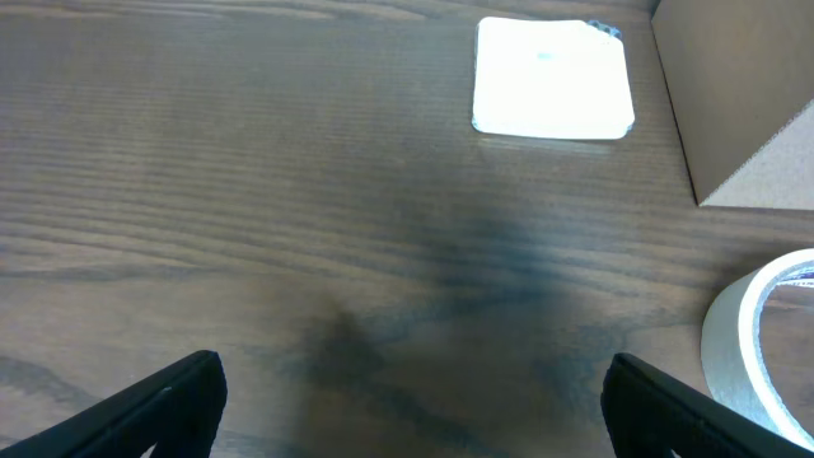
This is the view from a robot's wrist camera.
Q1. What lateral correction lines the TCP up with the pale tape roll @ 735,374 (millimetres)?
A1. Right by 115 millimetres

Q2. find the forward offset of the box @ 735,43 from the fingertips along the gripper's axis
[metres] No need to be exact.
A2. ~0.13 metres

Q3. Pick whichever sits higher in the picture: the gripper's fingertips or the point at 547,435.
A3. The gripper's fingertips

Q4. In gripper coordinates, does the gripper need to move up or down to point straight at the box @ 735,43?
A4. Up

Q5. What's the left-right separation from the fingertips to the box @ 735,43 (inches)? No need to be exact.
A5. Right by 6 inches

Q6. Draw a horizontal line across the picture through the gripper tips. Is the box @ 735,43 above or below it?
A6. Above

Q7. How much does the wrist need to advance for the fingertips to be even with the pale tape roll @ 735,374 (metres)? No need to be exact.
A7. ~0.04 metres

